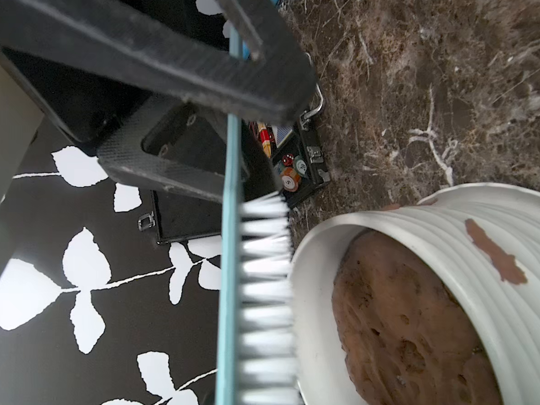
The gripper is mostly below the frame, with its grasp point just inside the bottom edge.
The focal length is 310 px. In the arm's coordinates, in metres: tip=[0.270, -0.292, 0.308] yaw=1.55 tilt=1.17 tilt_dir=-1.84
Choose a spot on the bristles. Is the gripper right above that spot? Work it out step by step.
Bristles: at (266, 315)
Where the gripper would land: (501, 313)
Gap right in the image ≈ 0.010 m, after correcting for the viewing angle (in raw pixels, the point is left of the landing spot)
Gap up in the image ≈ 0.034 m
Image right, in the arm's axes = (cos(yaw), sin(yaw)) = (cos(1.55), sin(1.55)) = (0.021, 1.000)
Image up, in the arm's axes = (-sin(yaw), cos(yaw)) = (-1.000, 0.021)
Move = gap right · image right + gap up · image up = 0.010 · (0.021, 1.000) + 0.034 · (-1.000, 0.021) = (-0.034, 0.011) m
Goal = tip + move = (0.270, -0.292) + (-0.034, 0.011) = (0.236, -0.281) m
Length of the move = √((-0.034)² + 0.011²) = 0.036 m
Lined up (within 0.02 m)? 0.036 ≥ 0.02, so no
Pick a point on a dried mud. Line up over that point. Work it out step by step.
Dried mud: at (494, 253)
Where the gripper would land: (501, 313)
Gap right in the image ≈ -0.023 m
Gap up in the image ≈ 0.018 m
Image right, in the arm's axes = (cos(yaw), sin(yaw)) = (cos(1.55), sin(1.55)) = (0.021, 1.000)
Image up, in the arm's axes = (-sin(yaw), cos(yaw)) = (-1.000, 0.021)
Move = gap right · image right + gap up · image up = -0.023 · (0.021, 1.000) + 0.018 · (-1.000, 0.021) = (-0.018, -0.023) m
Goal = tip + move = (0.270, -0.292) + (-0.018, -0.023) = (0.252, -0.315) m
Length of the move = √((-0.018)² + (-0.023)²) = 0.029 m
Lined up before moving (within 0.02 m)? 0.029 ≥ 0.02, so no
